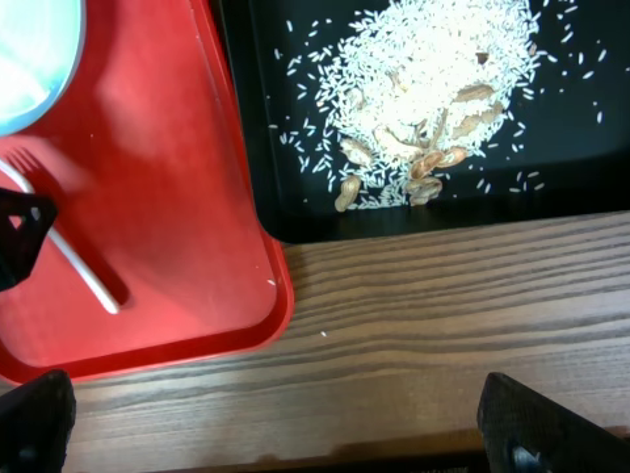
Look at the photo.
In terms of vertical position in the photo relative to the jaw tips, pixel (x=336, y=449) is further down.
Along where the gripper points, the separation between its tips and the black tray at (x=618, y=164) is 19 cm.
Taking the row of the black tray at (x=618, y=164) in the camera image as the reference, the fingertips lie below it.
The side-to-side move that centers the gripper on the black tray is 21 cm to the right.
